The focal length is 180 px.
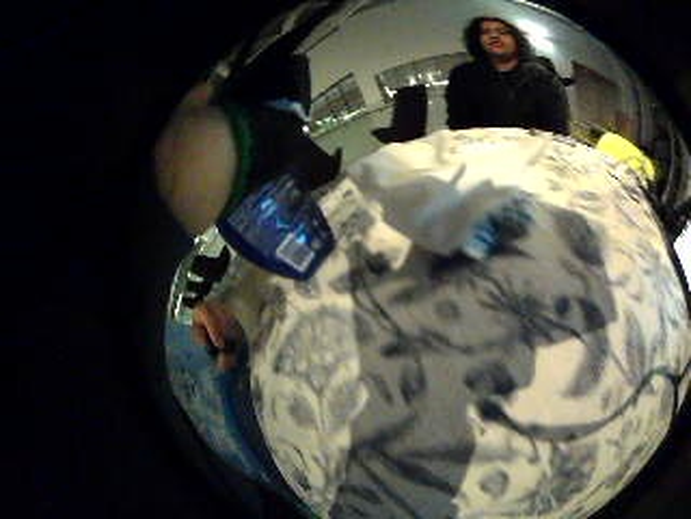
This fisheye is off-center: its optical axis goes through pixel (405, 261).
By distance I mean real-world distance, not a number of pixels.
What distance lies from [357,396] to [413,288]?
0.329ft

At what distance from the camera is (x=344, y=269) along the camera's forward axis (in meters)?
0.193

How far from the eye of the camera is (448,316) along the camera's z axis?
0.403 ft

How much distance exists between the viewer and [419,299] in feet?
0.458

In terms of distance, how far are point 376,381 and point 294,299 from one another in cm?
14.9

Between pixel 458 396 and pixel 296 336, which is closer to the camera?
pixel 458 396

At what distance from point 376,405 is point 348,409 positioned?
2.6cm

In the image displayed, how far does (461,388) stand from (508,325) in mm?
52

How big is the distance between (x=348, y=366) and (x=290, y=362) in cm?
7.9

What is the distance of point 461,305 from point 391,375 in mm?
71

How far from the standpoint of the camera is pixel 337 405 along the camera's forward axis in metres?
0.104

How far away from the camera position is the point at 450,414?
0.080 m

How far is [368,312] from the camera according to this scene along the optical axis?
0.149m

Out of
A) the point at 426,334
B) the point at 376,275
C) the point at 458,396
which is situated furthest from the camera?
the point at 376,275

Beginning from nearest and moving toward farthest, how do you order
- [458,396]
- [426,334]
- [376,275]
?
[458,396] < [426,334] < [376,275]

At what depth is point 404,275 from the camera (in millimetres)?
159

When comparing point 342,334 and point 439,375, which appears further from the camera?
point 342,334

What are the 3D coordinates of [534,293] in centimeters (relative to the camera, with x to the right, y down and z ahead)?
(9.4, 2.3, 10.6)

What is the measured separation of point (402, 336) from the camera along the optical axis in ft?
0.413

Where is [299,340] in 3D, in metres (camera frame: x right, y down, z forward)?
(-0.112, 0.084, 0.154)

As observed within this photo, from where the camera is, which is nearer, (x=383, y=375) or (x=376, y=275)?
(x=383, y=375)

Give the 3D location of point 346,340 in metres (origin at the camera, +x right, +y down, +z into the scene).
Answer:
(-0.051, 0.068, 0.139)

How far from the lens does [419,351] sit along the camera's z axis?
0.114 metres
